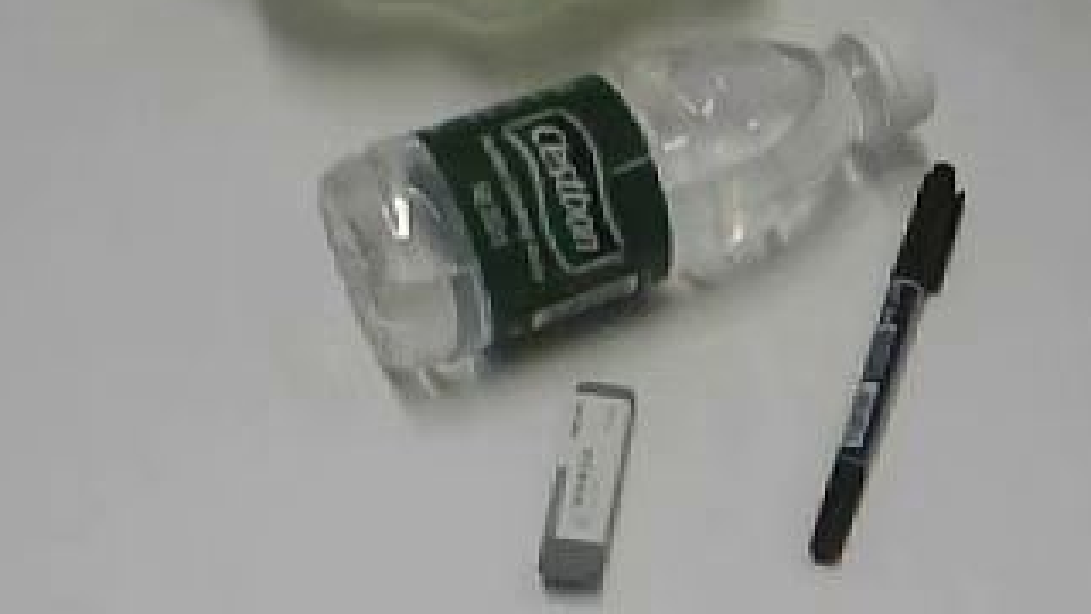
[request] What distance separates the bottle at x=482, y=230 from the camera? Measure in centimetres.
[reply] Around 42.0 cm.
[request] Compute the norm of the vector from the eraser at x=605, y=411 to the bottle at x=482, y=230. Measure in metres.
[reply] Around 0.057 m.
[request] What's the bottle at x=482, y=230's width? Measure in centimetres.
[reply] Around 5.4 cm.
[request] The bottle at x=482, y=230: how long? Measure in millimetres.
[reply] Around 174 mm.
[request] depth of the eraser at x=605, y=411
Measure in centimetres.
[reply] Around 43.9 cm.
